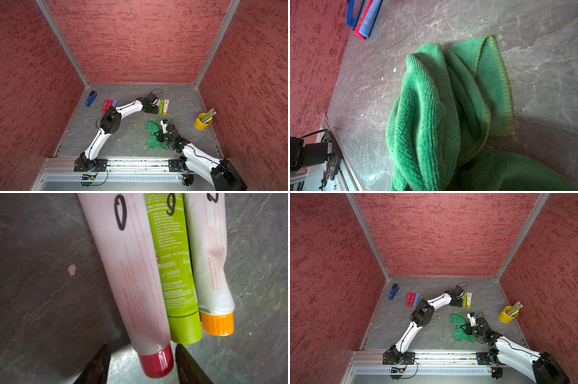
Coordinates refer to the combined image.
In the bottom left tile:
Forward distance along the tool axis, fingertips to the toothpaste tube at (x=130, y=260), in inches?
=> ~0.6 in
